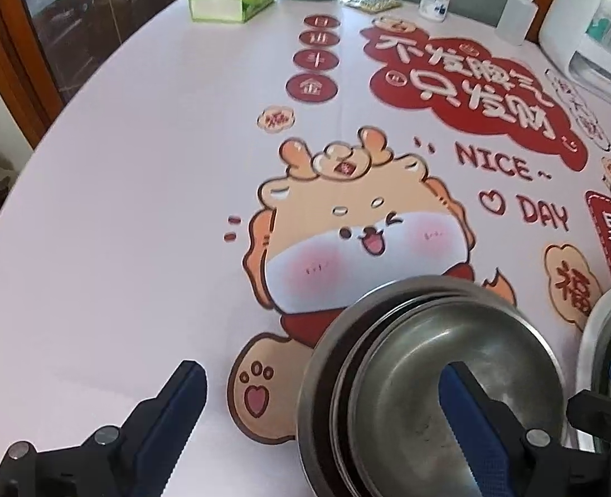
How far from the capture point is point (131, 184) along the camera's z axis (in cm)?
26.9

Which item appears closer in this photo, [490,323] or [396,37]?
[490,323]

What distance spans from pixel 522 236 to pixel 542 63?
50.2 centimetres

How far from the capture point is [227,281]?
228 mm

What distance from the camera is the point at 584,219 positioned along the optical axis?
0.28m

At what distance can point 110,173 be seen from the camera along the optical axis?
0.904ft

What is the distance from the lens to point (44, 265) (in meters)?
0.23

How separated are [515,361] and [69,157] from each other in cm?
41.2

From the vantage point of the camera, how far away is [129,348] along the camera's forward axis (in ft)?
0.66

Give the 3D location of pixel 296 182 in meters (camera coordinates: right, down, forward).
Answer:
(-0.008, -0.053, 0.274)

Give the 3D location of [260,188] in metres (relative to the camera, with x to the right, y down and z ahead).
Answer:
(-0.036, -0.048, 0.269)

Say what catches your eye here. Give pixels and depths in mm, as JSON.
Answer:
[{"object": "table", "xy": [126, 231], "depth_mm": 245}]

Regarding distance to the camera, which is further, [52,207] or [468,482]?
[52,207]

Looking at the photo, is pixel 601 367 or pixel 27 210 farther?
pixel 27 210

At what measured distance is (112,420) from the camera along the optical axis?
0.575ft

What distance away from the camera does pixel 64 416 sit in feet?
0.56

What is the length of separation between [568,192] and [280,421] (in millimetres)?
372

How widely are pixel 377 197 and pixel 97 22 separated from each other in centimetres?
92.8
